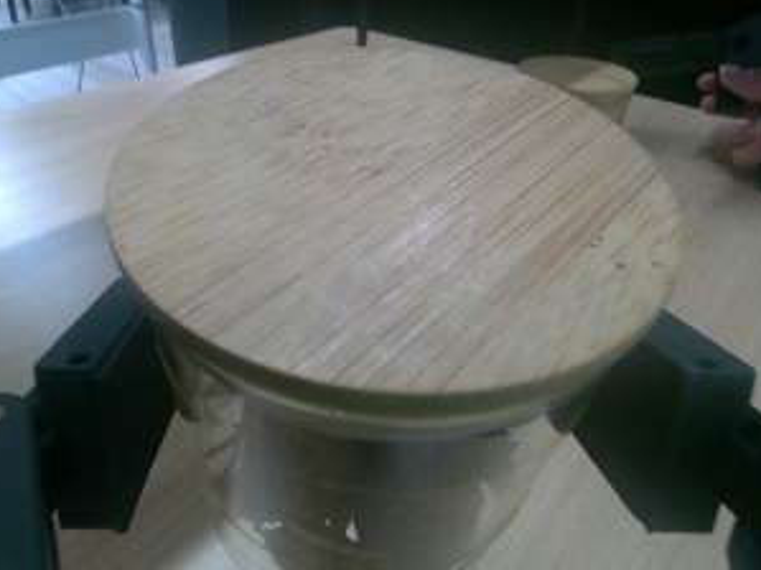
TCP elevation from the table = 0.11 metres
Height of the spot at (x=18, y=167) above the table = 0.00 metres
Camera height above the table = 0.18 metres
